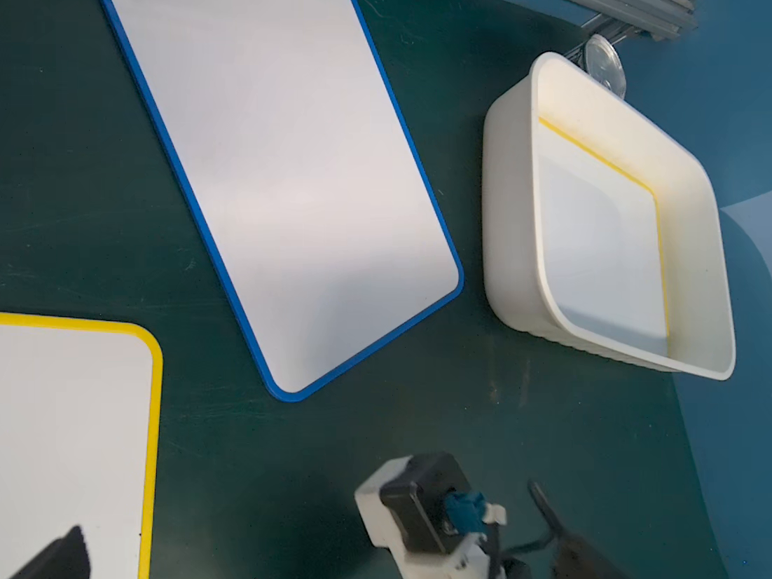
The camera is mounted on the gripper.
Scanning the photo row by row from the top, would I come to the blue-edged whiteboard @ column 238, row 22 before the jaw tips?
yes
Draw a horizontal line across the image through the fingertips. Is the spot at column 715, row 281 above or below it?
above
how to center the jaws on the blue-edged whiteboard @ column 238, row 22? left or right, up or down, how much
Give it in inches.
2.2 inches left, 3.3 inches up
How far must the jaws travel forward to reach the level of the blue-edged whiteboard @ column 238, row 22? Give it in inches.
12.2 inches
